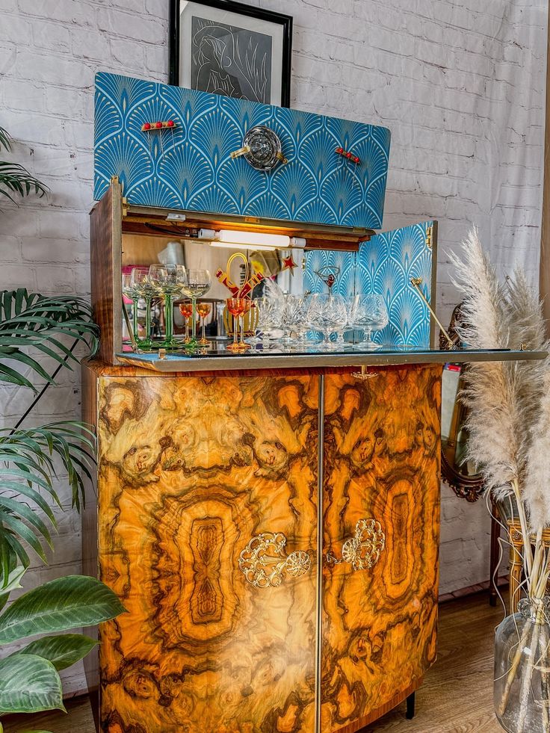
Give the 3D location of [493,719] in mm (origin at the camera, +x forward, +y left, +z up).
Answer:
(1847, -728, -1175)

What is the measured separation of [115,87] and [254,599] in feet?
4.53

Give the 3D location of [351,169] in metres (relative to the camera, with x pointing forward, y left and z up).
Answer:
(1.82, -0.25, 0.65)

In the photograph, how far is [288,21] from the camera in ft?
6.89

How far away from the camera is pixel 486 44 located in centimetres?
264

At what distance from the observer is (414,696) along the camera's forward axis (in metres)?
1.85

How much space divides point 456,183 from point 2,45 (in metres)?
1.93

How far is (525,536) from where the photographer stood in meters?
1.82

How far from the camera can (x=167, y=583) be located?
134 cm

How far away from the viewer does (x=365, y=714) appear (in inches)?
64.7

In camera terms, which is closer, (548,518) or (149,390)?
(149,390)

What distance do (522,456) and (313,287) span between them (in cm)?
93

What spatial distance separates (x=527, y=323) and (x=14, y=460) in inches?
64.0

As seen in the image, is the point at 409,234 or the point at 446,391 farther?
the point at 446,391

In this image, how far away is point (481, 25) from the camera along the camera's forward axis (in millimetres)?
2621

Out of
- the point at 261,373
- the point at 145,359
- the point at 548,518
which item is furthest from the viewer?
the point at 548,518

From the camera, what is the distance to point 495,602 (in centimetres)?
262

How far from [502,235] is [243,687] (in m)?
2.32

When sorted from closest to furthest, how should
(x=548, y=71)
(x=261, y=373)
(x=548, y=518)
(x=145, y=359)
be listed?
(x=145, y=359), (x=261, y=373), (x=548, y=518), (x=548, y=71)

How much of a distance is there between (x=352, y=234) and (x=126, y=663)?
1.47 m

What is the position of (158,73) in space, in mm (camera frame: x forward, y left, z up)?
(1922, 405, 1015)

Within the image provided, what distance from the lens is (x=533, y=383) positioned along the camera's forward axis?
5.98 feet

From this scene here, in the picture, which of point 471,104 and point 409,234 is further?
point 471,104
